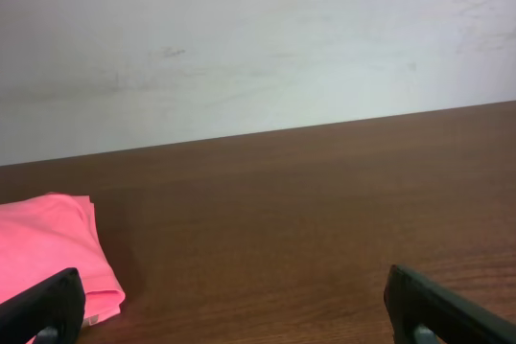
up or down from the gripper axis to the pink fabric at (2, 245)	down
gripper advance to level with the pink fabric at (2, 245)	15 centimeters
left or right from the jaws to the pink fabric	left
